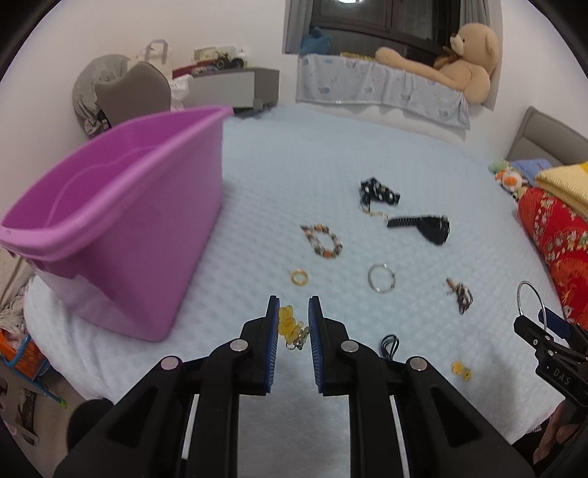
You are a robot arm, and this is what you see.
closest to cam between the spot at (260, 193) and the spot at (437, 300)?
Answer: spot at (437, 300)
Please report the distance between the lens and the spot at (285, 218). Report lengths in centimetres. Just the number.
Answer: 40.0
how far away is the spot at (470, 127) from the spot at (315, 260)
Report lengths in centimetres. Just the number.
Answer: 159.4
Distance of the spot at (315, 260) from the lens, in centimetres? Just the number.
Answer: 33.1
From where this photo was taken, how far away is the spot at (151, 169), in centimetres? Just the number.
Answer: 13.3
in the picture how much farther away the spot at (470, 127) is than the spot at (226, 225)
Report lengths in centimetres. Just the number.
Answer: 64.5
